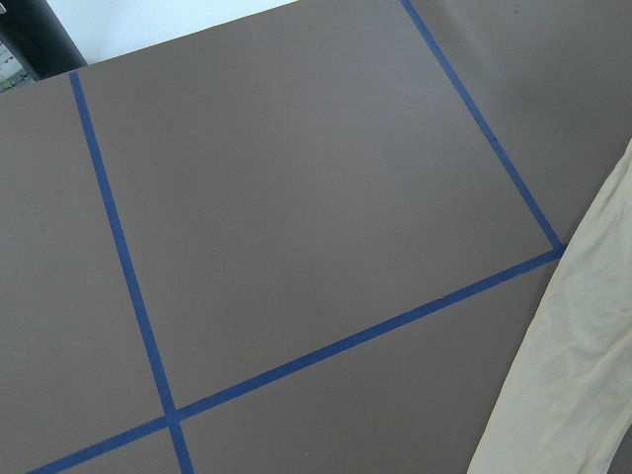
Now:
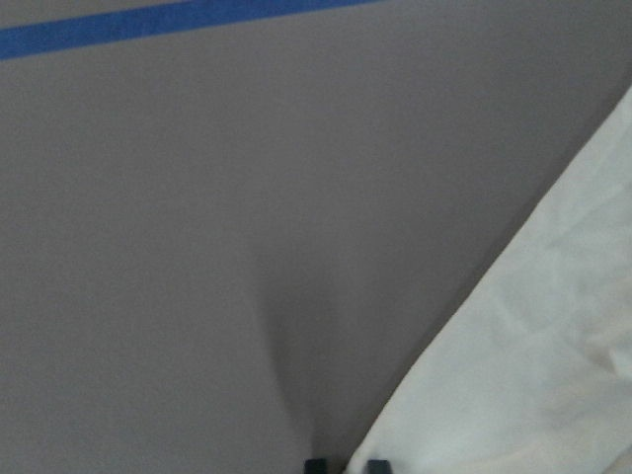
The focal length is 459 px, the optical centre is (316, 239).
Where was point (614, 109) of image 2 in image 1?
[524, 337]
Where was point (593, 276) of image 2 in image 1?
[536, 410]
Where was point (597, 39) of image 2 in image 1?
[509, 310]
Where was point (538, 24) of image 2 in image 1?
[483, 310]
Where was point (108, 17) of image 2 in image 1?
[327, 347]
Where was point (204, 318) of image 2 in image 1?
[384, 457]
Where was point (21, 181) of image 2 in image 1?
[309, 414]
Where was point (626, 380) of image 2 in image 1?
[564, 454]
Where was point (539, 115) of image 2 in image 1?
[494, 346]
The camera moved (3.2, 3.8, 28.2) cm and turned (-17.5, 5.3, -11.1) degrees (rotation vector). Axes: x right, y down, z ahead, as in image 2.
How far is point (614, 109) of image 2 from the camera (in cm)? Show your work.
Match in image 1: (524, 337)
Lens distortion: small
With the camera's turn undone = (524, 337) rotated by (17.5, -5.3, 11.1) degrees = (462, 227)
Parallax in x = 462 − 614 = -152 px
Pixels from centre = 462 − 316 = 146 px
Depth = (focal length × move right − pixels from centre × move ahead) ÷ parallax = (459 × 3.2 − 146 × 28.2) ÷ (-152) = (1468.8 − 4117.2) ÷ (-152) = -2648.4 ÷ (-152) = 17.4 cm
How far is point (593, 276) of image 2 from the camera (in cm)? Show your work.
Match in image 1: (536, 410)
Lens distortion: small
With the camera's turn undone = (536, 410) rotated by (17.5, -5.3, 11.1) degrees = (453, 291)
Parallax in x = 453 − 593 = -140 px
Pixels from centre = 453 − 316 = 137 px
Depth = (focal length × move right − pixels from centre × move ahead) ÷ parallax = (459 × 3.2 − 137 × 28.2) ÷ (-140) = (1468.8 − 3863.4) ÷ (-140) = -2394.6 ÷ (-140) = 17.1 cm
